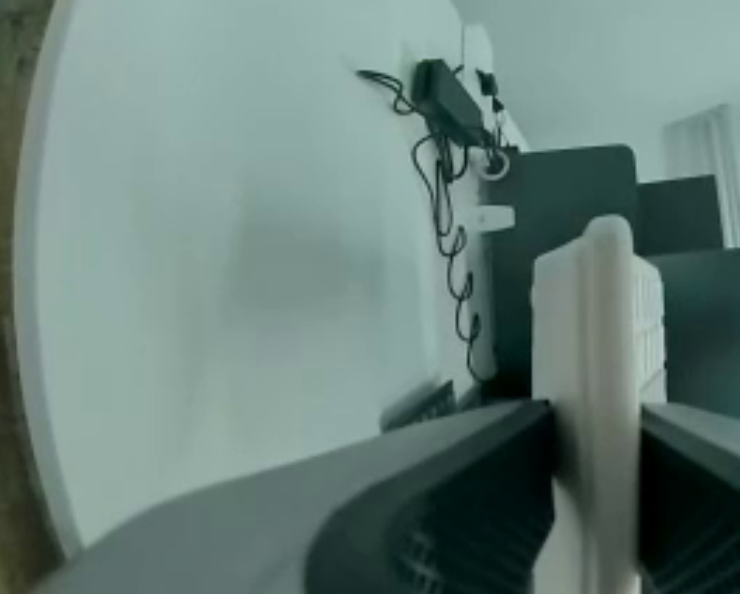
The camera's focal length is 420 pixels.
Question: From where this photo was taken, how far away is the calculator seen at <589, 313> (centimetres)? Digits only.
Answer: 9.4

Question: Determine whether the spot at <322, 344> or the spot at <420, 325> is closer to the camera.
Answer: spot at <322, 344>

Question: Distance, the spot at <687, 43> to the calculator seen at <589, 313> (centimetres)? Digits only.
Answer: 201.2

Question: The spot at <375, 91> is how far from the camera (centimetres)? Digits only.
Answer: 34.0

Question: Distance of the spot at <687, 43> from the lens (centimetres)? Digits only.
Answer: 124.2

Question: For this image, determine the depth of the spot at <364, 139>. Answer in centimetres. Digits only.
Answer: 33.1

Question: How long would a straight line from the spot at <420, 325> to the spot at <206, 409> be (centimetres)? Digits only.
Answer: 25.2

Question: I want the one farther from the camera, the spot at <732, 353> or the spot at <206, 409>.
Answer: spot at <732, 353>

